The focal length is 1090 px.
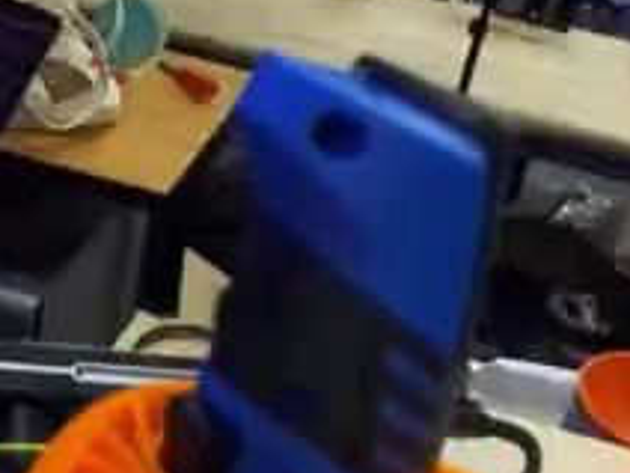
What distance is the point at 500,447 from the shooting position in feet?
2.83

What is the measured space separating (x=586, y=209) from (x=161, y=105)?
1.61m

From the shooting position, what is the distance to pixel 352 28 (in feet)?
7.97

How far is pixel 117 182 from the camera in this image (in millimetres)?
1387

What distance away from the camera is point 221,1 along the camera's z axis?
2.39 meters

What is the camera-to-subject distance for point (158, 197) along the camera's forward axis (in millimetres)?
1394

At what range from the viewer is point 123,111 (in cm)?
160.8

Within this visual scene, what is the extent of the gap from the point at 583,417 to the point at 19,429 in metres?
0.80

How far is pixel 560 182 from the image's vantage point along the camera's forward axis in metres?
3.18

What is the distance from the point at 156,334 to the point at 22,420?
0.61m

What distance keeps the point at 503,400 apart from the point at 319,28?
1.43 metres

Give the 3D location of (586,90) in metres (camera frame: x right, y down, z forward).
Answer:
(0.575, -0.306, 2.398)

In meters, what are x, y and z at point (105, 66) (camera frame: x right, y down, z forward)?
(-0.293, -0.234, 1.524)

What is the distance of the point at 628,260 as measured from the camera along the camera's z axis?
2796 millimetres

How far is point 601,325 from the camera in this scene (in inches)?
107.13

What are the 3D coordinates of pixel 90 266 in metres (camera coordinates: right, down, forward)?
(-0.342, 0.046, 1.638)
